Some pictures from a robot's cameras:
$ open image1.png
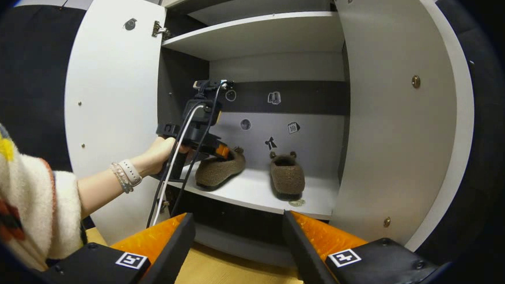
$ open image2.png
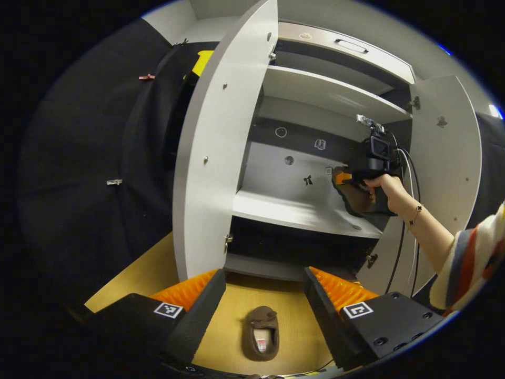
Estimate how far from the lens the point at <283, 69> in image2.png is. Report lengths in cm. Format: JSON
{"result_cm": 33.8}
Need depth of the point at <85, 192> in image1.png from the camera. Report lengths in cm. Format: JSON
{"result_cm": 19.1}
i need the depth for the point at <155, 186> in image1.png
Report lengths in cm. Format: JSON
{"result_cm": 47.0}
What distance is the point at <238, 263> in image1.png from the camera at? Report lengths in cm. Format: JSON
{"result_cm": 49.2}
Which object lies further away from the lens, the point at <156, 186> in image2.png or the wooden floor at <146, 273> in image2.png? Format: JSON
{"result": "point at <156, 186> in image2.png"}
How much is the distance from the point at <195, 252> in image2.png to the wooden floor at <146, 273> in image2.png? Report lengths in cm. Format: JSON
{"result_cm": 41.8}
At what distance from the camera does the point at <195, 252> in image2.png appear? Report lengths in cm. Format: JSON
{"result_cm": 20.1}
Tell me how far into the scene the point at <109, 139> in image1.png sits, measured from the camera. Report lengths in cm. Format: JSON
{"result_cm": 33.2}
